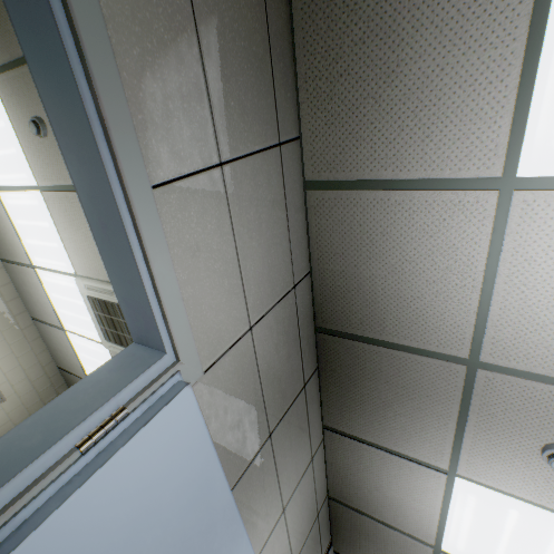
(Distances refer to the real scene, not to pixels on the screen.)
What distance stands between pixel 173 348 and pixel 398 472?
2.32m

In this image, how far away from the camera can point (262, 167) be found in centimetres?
176

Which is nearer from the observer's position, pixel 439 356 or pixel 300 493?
pixel 439 356

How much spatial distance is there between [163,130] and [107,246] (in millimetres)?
438

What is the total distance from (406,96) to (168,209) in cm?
119

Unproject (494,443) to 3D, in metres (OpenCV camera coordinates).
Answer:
(1.34, 1.04, 2.21)

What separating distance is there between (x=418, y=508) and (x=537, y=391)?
155 cm

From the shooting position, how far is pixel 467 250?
6.00ft

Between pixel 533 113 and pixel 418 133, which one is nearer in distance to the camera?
pixel 533 113

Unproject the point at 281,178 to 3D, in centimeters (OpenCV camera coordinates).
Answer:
(2, -51, 192)

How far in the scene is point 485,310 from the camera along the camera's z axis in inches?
75.6

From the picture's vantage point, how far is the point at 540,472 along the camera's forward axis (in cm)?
214

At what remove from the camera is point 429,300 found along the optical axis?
2.04 meters

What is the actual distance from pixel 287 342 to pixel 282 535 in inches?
62.6

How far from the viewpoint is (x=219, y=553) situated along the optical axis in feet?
4.98

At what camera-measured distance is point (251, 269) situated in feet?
5.84

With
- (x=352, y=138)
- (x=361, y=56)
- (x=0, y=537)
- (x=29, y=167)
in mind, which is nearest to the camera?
(x=0, y=537)

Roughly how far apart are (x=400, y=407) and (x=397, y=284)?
0.95m

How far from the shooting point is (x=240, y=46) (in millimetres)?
1514

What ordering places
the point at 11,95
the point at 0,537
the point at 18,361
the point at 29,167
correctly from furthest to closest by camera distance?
the point at 18,361 → the point at 29,167 → the point at 11,95 → the point at 0,537

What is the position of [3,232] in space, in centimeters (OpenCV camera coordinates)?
(-357, -57, 454)

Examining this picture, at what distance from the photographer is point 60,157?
3.20m

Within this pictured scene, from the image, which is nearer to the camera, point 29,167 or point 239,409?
point 239,409
